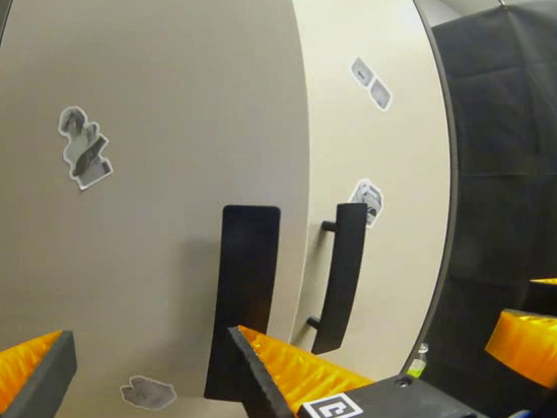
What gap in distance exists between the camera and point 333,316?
19.9cm

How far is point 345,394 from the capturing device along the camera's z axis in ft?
0.291

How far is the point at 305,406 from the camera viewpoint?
0.083 metres

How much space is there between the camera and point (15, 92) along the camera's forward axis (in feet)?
0.584

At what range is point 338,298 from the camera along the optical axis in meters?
0.199

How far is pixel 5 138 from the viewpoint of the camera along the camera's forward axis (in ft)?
0.594

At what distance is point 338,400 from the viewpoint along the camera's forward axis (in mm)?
84

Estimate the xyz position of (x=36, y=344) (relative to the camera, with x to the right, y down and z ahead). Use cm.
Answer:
(-9.6, 7.2, 10.0)

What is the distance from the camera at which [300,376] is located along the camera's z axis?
4.32 inches

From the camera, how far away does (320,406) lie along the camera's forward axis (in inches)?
3.21
